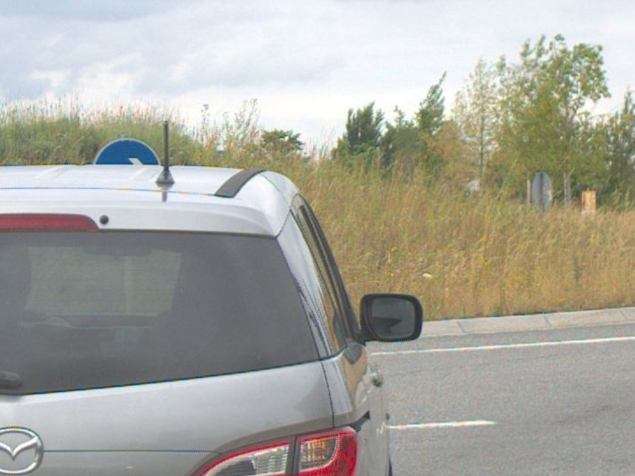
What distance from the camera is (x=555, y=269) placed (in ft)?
88.4

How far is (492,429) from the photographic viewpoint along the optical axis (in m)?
17.2

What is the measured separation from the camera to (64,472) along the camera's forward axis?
24.1 feet

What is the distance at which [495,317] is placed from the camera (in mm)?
25433

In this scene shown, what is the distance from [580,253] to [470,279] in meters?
3.87

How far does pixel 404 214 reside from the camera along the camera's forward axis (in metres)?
30.8

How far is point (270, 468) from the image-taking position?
7.19 m

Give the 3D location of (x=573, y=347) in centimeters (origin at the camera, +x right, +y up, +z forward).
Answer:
(196, -84, 2343)

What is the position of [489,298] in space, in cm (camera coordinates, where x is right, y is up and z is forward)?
(146, -52, 2599)

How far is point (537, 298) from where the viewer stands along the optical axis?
26215 millimetres

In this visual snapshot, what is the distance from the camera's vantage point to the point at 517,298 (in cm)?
2614

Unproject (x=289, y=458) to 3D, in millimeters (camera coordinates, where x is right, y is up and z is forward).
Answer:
(-66, -516, 7142)

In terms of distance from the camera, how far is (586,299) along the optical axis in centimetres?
2656
